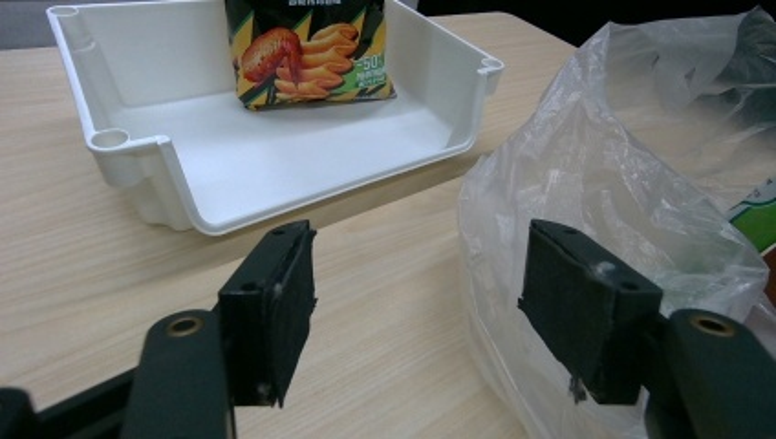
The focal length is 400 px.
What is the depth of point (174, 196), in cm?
22.7
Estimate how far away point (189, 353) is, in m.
0.06
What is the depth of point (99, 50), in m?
0.31
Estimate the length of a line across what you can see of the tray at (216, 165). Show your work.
Real size ≈ 26.9 cm
Edge pixels: (81, 117), (480, 117)
Apparent size = 480 - 81 = 399 px
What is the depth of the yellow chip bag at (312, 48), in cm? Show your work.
Real size ≈ 13.1 cm
Edge pixels: (233, 55), (384, 43)
Apparent size = √((384 - 233)² + (55 - 43)²) = 151 px
Depth = focal length · real size / apparent size = 400 · 13.1 / 151 = 34.7 cm
